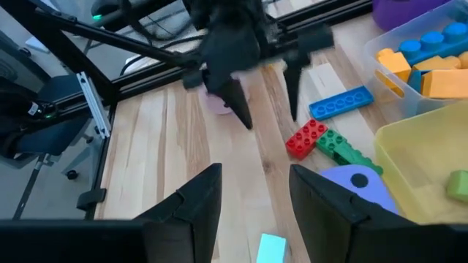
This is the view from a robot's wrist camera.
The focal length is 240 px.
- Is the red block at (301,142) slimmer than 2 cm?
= No
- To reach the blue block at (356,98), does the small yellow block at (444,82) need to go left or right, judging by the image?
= left
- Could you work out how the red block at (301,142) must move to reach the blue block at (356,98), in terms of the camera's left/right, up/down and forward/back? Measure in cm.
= right by 9.4, then up by 7.0, then forward by 1.8
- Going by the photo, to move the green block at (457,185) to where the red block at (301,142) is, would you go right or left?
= left
